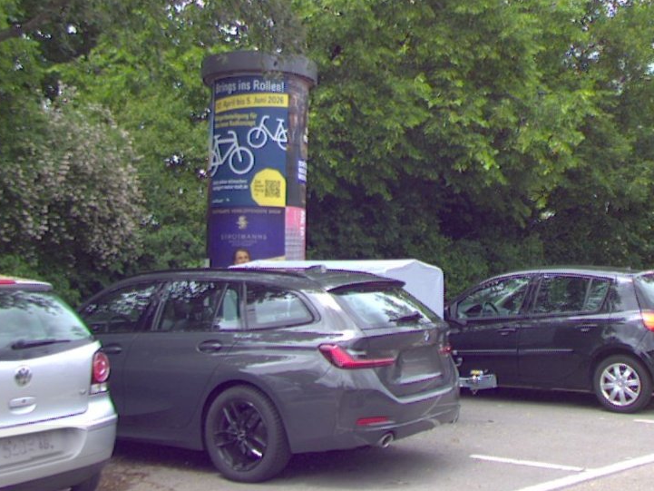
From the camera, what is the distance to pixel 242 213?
11.9 metres

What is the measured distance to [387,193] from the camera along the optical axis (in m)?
19.7

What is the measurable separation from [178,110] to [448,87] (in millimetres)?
5833

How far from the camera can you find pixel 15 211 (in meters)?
15.1

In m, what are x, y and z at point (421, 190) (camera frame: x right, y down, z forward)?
(2.33, -1.34, 22.43)

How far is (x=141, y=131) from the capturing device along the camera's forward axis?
18.2 m

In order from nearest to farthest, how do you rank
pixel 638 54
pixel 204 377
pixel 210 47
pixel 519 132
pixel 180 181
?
pixel 204 377 < pixel 210 47 < pixel 180 181 < pixel 519 132 < pixel 638 54

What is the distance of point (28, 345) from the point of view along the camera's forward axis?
15.9ft

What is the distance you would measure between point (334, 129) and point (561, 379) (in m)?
11.3

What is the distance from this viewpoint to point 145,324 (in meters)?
6.81

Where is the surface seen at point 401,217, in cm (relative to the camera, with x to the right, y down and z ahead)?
(171, -63, 2084)

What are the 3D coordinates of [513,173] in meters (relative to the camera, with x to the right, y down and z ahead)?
(4.79, -1.78, 23.26)

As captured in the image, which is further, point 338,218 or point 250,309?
point 338,218

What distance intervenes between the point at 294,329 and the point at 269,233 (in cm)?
582

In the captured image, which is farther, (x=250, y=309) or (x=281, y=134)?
(x=281, y=134)

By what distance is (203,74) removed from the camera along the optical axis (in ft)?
40.6

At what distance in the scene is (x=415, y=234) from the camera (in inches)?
859

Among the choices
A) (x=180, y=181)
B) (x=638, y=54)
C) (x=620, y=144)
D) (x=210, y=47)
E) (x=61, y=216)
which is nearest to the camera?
(x=210, y=47)

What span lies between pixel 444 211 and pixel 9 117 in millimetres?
12655

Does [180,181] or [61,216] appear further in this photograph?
[180,181]

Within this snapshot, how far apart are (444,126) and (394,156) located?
1197 mm

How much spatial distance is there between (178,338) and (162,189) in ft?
39.1

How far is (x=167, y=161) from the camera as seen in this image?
19106 millimetres
